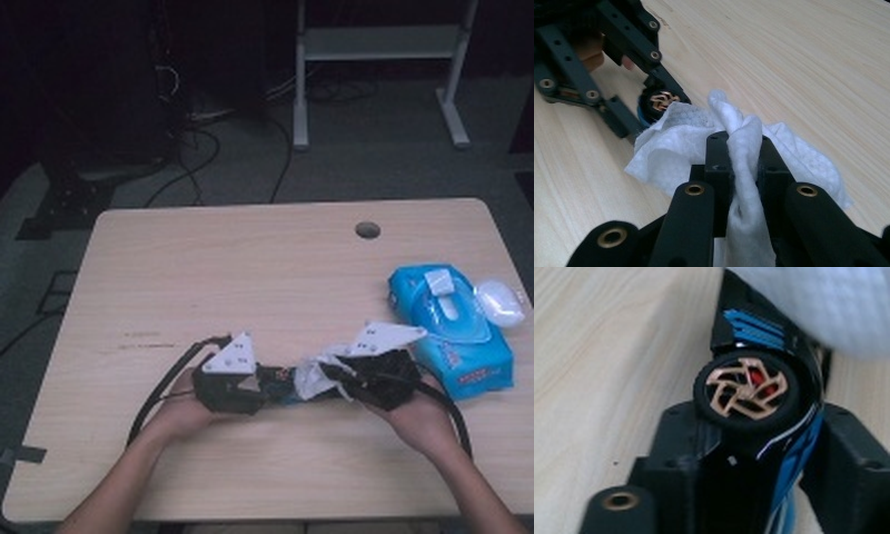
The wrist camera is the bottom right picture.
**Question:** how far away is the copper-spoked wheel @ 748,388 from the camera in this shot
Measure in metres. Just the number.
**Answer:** 0.076

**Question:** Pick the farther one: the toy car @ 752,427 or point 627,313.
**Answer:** point 627,313

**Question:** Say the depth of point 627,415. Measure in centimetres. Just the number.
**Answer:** 16.4

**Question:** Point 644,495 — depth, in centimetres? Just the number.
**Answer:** 6.7

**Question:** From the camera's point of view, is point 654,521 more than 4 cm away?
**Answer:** Yes.

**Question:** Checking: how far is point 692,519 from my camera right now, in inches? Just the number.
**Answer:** 2.8

